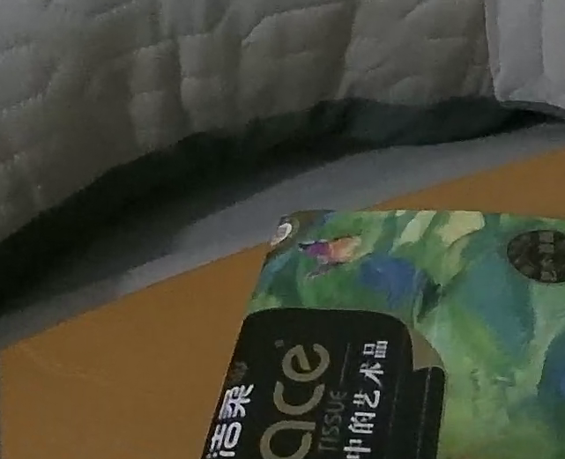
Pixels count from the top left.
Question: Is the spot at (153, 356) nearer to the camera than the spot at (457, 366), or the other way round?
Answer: spot at (457, 366)

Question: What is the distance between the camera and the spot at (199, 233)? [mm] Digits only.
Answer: 319

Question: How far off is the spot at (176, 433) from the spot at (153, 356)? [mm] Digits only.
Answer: 32

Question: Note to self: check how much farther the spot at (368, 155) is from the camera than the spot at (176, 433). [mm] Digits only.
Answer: 143

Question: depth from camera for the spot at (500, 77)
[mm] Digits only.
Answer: 289

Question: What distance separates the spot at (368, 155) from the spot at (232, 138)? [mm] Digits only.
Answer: 78

